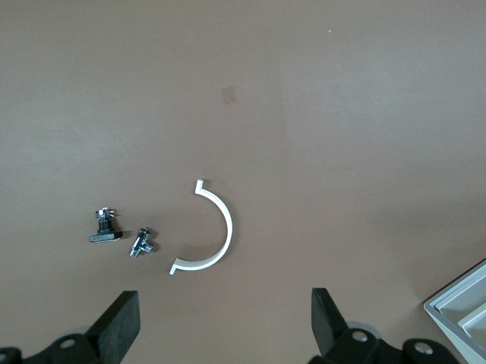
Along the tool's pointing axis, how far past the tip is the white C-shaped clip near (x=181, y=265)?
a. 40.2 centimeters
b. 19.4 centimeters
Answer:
a
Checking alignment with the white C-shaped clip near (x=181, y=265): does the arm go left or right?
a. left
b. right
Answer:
a
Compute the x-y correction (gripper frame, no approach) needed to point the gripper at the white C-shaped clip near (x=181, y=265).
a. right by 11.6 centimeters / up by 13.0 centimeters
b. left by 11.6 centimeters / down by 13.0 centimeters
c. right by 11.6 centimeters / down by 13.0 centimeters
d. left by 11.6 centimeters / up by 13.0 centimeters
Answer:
b
